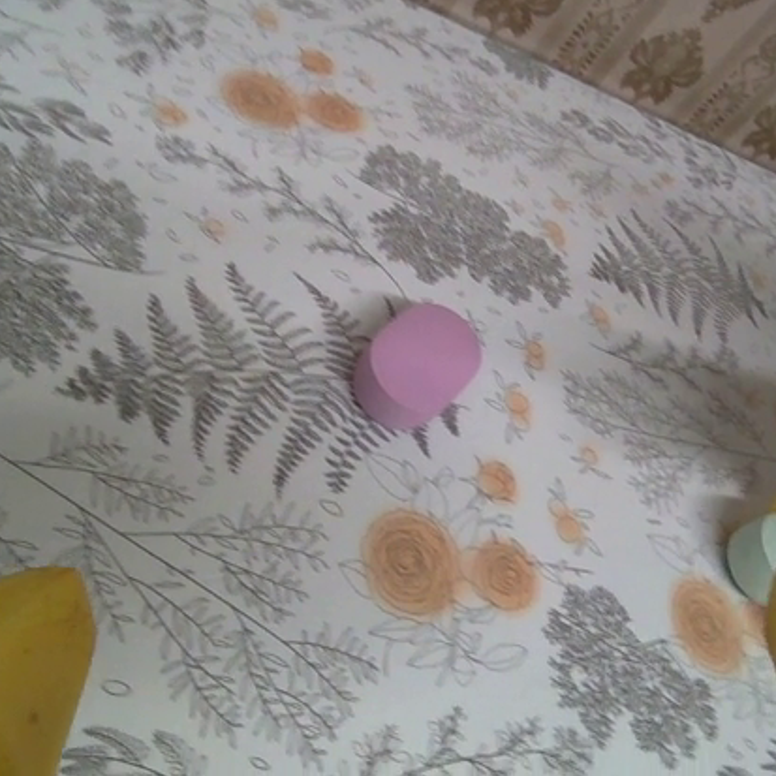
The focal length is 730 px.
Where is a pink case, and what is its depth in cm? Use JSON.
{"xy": [421, 359], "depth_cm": 29.5}
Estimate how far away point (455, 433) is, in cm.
31.5
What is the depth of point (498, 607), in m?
0.28
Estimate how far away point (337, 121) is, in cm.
39.1
